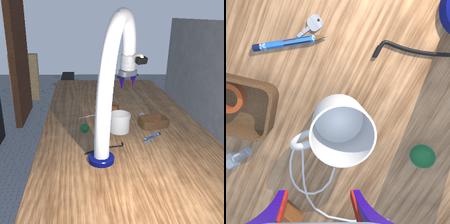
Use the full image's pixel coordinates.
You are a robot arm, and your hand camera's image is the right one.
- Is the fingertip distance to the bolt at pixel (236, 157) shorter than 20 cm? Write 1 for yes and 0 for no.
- 0
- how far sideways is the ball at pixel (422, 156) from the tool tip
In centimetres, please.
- Right 16.4 cm.
